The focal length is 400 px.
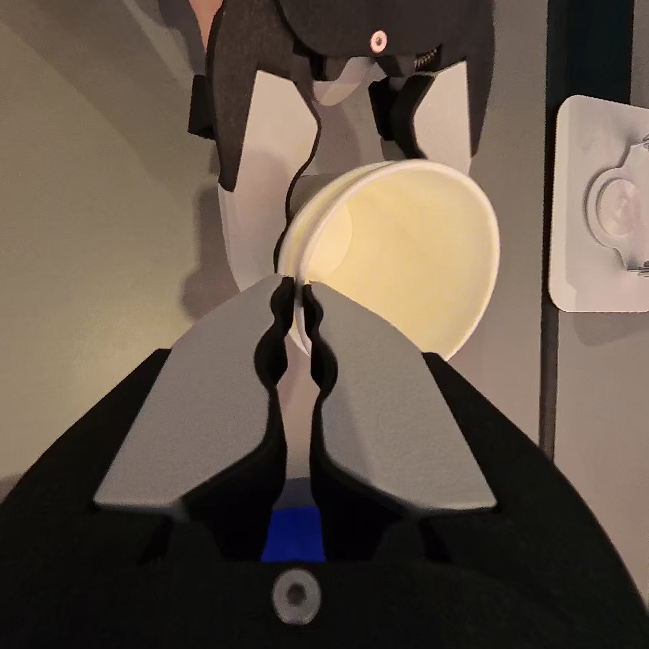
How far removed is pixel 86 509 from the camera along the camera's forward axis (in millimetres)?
60

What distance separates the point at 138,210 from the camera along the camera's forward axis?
300 mm

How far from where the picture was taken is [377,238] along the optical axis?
0.626 ft

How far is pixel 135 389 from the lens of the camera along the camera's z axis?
8.0 centimetres

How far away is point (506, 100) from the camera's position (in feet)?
1.336

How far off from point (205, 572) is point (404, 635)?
0.025 m

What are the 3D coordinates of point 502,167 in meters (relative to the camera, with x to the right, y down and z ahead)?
(0.175, -0.158, 0.411)

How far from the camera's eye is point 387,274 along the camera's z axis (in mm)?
193

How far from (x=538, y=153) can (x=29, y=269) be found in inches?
18.71

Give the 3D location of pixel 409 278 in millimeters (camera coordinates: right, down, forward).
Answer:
(38, -21, 188)

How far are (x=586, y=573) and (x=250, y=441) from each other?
5.3 centimetres

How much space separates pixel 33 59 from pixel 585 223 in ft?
1.714

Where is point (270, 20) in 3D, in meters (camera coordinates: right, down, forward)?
(-0.017, -0.095, 0.122)

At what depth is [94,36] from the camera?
0.280m

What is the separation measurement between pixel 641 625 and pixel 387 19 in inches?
6.33

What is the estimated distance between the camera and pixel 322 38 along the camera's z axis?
12.8 centimetres

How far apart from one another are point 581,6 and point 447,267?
0.448 metres

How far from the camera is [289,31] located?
0.125 m
